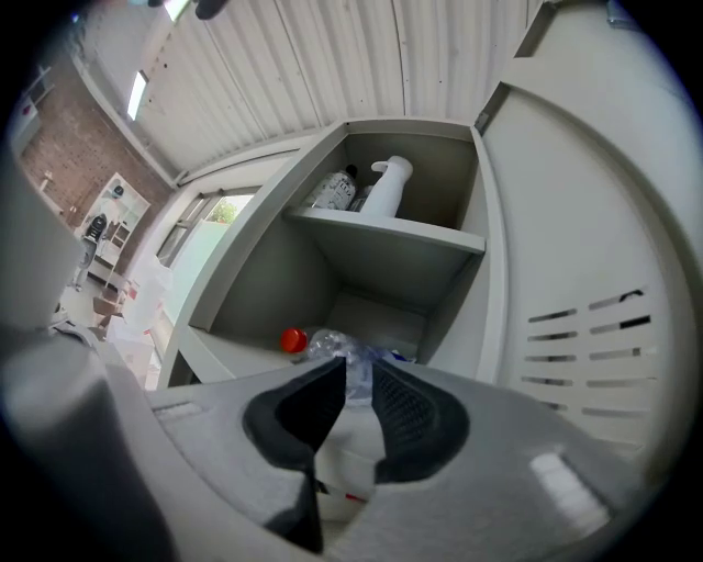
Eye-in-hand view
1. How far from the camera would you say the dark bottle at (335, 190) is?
10.6 in
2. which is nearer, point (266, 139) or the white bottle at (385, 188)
the white bottle at (385, 188)
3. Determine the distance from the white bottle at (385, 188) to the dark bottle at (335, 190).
3.3 in
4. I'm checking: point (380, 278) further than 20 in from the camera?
no
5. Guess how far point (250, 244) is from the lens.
7.0 in
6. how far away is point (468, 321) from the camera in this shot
6.4 in
